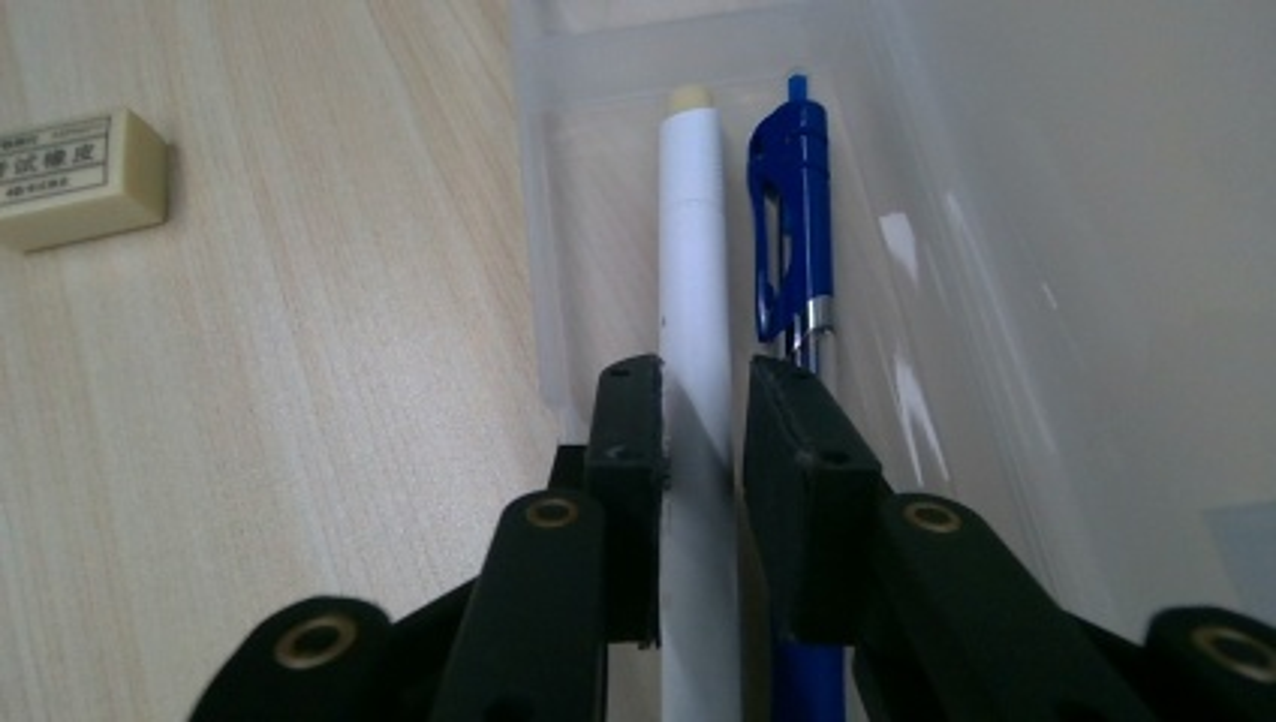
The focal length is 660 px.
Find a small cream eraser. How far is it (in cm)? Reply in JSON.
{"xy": [85, 163], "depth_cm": 13.3}
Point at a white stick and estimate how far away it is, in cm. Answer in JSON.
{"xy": [696, 539], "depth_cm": 8.2}
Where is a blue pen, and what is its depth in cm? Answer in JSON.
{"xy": [789, 136], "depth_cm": 12.9}
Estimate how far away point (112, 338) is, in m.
0.134
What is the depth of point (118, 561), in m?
0.120
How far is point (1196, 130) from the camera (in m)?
0.138
